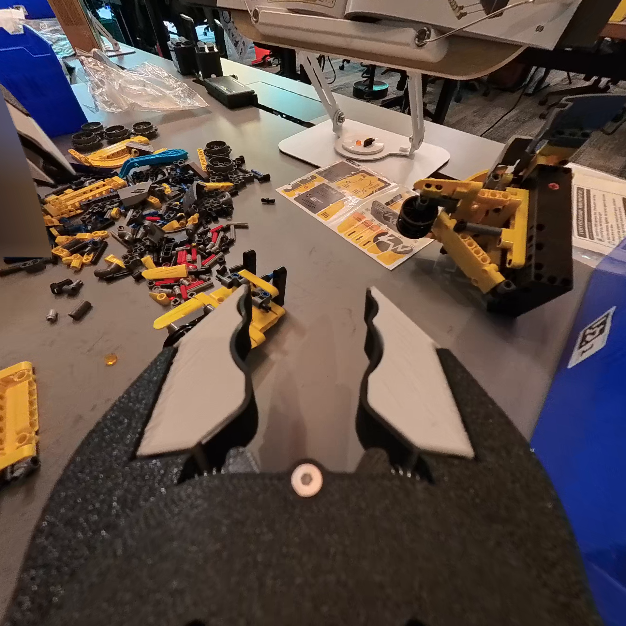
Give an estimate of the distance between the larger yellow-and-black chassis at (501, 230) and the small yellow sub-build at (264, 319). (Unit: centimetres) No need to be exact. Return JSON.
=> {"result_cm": 19}
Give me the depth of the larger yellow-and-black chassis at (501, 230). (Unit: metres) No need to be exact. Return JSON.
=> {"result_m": 0.20}
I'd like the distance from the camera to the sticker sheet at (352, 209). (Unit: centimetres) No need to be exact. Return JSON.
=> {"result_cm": 31}
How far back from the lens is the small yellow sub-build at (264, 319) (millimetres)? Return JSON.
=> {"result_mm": 202}
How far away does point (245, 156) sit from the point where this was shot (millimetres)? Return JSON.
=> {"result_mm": 394}
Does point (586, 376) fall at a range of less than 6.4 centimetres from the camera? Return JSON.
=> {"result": false}
